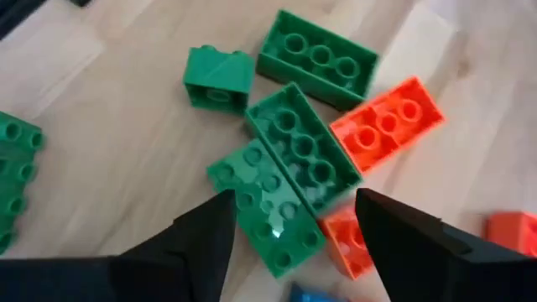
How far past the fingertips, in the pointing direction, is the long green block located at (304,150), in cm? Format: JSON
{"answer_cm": 3.8}
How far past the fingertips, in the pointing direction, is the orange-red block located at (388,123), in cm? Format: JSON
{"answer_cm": 5.4}
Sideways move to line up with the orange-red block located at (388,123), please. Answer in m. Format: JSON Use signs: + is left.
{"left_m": -0.055}
